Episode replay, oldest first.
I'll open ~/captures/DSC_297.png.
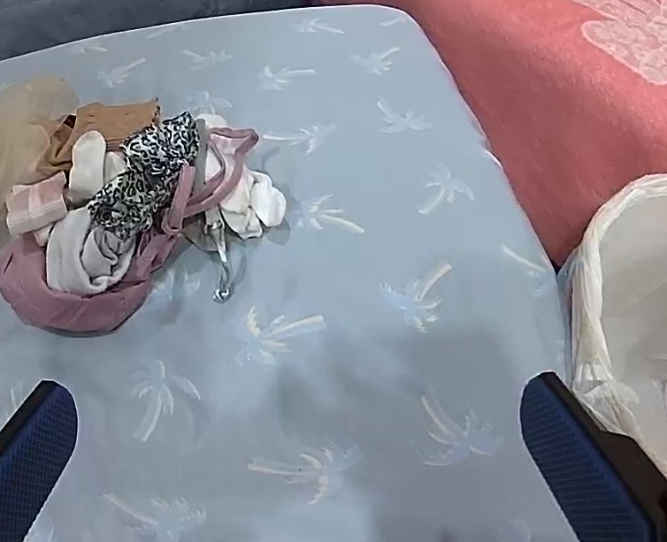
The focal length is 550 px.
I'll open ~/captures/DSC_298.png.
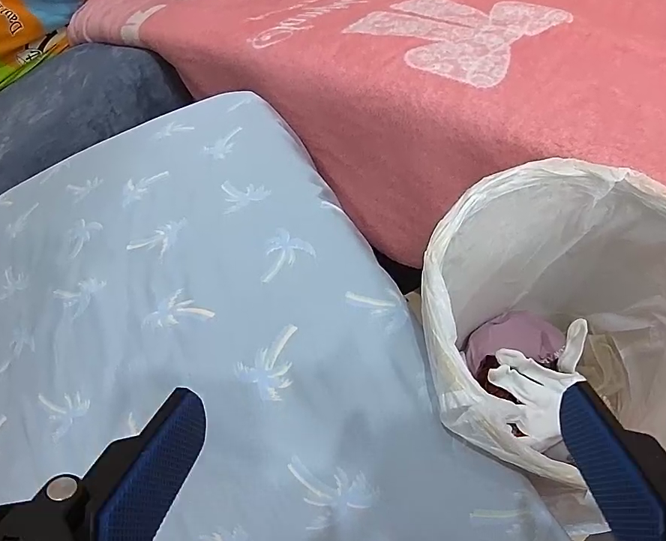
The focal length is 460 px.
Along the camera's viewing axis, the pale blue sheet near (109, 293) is 35.0 centimeters out.
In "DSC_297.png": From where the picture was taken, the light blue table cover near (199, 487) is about 26.8 centimeters away.
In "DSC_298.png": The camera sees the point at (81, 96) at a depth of 67.5 centimeters.
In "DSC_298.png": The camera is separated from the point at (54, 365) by 31.2 centimeters.
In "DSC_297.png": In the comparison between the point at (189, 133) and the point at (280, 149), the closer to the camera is the point at (189, 133).
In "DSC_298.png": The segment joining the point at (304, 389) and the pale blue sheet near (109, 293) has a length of 19.0 centimeters.
